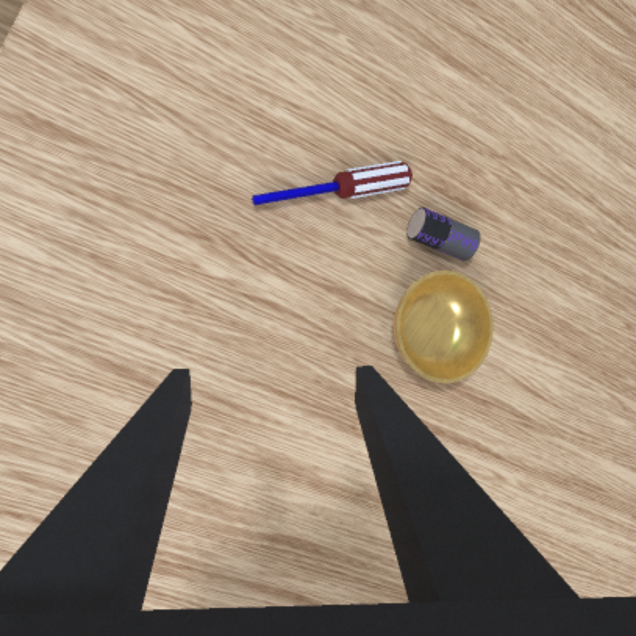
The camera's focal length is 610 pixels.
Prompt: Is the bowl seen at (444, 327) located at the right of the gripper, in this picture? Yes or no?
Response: Yes.

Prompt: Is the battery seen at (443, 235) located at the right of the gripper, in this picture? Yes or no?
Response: Yes.

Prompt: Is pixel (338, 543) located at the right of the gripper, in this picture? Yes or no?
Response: Yes.

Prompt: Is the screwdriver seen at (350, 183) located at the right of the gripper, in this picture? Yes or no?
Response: Yes.

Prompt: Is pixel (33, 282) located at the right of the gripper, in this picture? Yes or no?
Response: No.

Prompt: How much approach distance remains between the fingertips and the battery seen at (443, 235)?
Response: 0.287 meters.

